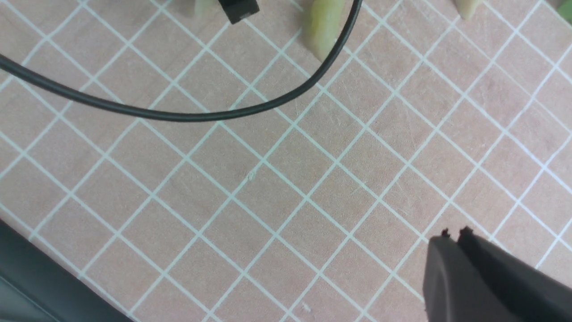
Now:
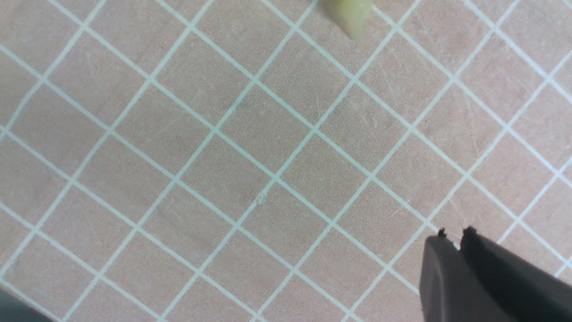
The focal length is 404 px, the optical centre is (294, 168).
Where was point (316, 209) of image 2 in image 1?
[294, 186]
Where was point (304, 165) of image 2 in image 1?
[286, 151]
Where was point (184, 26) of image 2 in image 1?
[201, 47]
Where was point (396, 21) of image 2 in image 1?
[352, 51]
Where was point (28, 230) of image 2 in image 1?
[65, 193]
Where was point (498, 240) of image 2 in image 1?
[436, 216]
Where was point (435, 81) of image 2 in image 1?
[381, 93]
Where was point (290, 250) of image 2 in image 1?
[272, 218]
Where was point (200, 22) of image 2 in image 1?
[213, 45]
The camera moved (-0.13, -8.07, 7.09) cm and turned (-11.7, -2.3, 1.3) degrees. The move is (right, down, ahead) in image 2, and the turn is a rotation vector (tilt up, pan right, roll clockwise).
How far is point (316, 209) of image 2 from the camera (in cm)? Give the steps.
Same point in image 1: (294, 186)
Lens distortion: small
With the camera's turn undone = (294, 186) rotated by (11.7, 2.3, -1.3) degrees = (310, 103)
Parallax in y = 103 - 209 = -106 px
Pixels from centre = 103 - 168 = -65 px
Depth = (focal length × move down - pixels from centre × move ahead) / parallax = (404 × (-8.07) - (-65) × 7.09) / (-106) = (-3260.28 - (-460.85)) / (-106) = -2799.43 / (-106) = 26.4 cm
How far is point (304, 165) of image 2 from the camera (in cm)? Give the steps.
Same point in image 1: (286, 151)
Lens distortion: small
With the camera's turn undone = (286, 151) rotated by (11.7, 2.3, -1.3) degrees = (301, 66)
Parallax in y = 66 - 165 = -99 px
Pixels from centre = 66 - 168 = -102 px
Depth = (focal length × move down - pixels from centre × move ahead) / parallax = (404 × (-8.07) - (-102) × 7.09) / (-99) = (-3260.28 - (-723.18)) / (-99) = -2537.1 / (-99) = 25.6 cm
